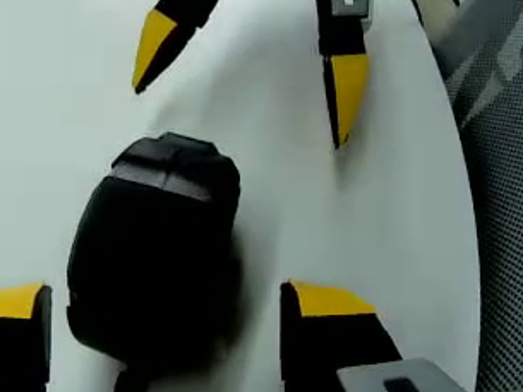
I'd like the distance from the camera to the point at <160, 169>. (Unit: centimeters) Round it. about 11 cm
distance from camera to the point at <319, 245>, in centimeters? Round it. about 20 cm
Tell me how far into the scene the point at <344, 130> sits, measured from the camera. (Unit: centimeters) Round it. about 20 cm
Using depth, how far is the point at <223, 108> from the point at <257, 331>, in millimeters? about 150 mm
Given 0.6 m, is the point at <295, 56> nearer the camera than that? yes
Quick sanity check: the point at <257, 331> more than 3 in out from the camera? yes
